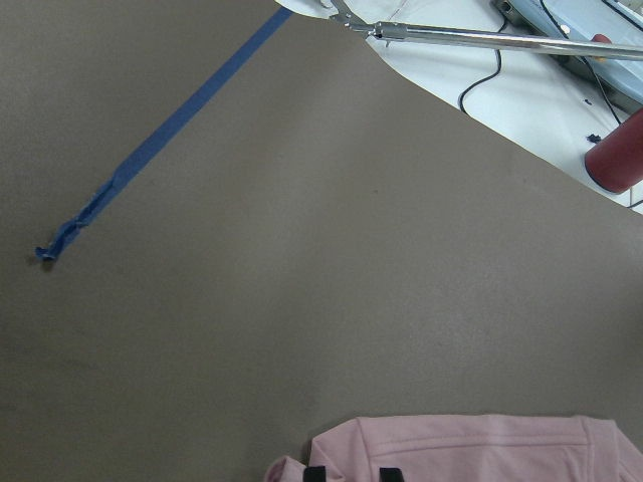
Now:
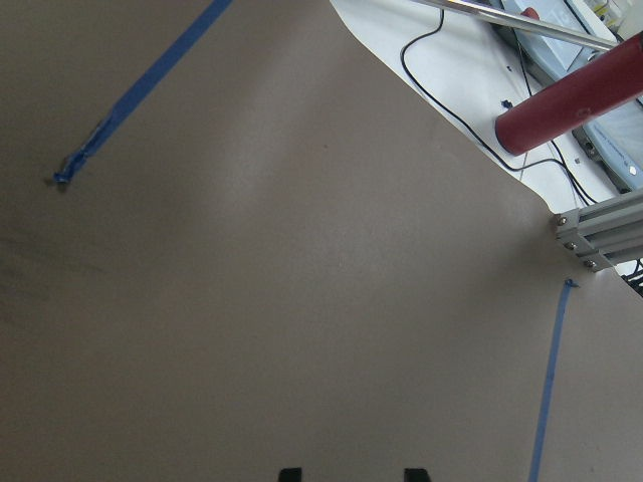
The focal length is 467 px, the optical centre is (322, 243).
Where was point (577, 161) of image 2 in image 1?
out of view
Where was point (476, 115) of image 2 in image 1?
[560, 155]
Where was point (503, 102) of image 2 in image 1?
[589, 137]
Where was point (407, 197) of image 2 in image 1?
[490, 243]
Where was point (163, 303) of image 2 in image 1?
[169, 405]
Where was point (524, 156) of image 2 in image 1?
[629, 192]
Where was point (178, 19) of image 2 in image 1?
[194, 75]
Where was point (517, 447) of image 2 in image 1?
out of view
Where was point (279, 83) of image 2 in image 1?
[314, 129]
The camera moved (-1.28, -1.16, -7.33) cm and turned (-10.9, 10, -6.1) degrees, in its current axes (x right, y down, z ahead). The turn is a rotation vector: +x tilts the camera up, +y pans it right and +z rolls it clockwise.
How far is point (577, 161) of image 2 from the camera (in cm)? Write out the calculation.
Same point in image 1: out of view, so can't triangulate
Depth ~ 73.8 cm
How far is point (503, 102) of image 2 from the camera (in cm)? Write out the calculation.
Same point in image 1: (589, 137)
Lens distortion: small
Without the rotation = (589, 137) rotated by (10.9, -10, 6.1) degrees = (515, 76)
Shift in y = 76 - 102 = -26 px
Pixels from centre = 76 - 243 = -167 px
Depth = (focal length * move down - pixels from centre * move ahead) / shift = (467 * (-1.16) - (-167) * (-7.33)) / (-26) = (-541.72 - 1224.11) / (-26) = -1765.83 / (-26) = 67.9 cm
